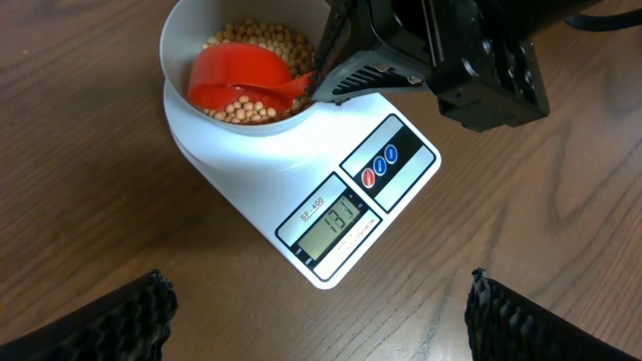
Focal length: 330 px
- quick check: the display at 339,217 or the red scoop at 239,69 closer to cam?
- the red scoop
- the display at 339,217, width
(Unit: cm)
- about 1.9 cm
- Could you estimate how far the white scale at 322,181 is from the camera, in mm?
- about 257 mm
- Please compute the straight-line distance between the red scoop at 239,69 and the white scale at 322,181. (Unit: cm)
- about 10.9 cm
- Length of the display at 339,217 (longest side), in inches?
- about 2.0 in
